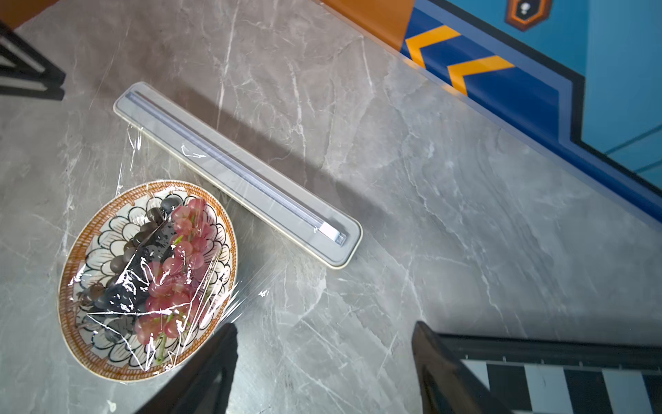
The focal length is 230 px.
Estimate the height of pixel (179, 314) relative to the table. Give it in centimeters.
3.6 cm
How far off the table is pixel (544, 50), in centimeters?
8.0 cm
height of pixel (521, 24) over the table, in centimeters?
9.1 cm
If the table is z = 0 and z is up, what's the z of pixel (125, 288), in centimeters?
5.1 cm
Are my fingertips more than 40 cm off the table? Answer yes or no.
no
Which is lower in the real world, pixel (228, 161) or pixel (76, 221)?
pixel (76, 221)
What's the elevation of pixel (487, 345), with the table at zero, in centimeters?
3.7 cm
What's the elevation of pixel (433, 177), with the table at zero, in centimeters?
0.0 cm
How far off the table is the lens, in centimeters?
30.6 cm
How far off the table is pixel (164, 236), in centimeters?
4.6 cm
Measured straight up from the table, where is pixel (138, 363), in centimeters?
3.4 cm
